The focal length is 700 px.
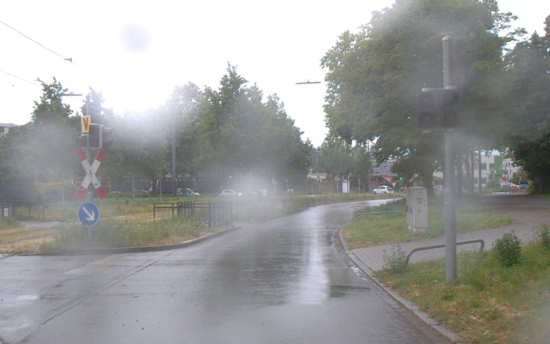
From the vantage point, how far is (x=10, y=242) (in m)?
20.0

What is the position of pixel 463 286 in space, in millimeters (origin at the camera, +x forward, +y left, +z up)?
(9685, -2568, -1483)

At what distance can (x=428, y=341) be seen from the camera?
727 centimetres

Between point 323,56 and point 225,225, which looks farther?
point 323,56

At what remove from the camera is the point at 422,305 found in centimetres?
921

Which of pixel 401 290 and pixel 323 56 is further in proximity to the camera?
pixel 323 56

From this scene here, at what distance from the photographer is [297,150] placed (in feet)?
167

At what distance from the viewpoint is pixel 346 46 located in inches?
2349

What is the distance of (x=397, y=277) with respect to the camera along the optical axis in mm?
11351

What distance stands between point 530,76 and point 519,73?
0.70 metres

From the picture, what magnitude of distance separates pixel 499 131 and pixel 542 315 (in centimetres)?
3133

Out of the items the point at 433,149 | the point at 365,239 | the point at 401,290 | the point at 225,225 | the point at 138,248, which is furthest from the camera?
the point at 433,149

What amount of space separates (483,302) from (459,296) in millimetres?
552

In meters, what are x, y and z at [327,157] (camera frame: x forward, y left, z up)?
(76.08, -5.63, 1.50)

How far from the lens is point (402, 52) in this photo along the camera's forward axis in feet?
122

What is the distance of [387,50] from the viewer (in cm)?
4107

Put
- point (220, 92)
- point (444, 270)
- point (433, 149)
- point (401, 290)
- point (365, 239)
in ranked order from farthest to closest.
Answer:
1. point (433, 149)
2. point (220, 92)
3. point (365, 239)
4. point (444, 270)
5. point (401, 290)

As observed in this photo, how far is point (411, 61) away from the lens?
38632 mm

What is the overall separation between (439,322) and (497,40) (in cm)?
3429

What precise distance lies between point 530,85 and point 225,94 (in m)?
15.7

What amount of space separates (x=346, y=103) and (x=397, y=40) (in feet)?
61.0

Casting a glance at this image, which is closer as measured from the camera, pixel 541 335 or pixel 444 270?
pixel 541 335

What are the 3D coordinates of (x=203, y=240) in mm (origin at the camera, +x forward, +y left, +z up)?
(21344, 2196, -1982)
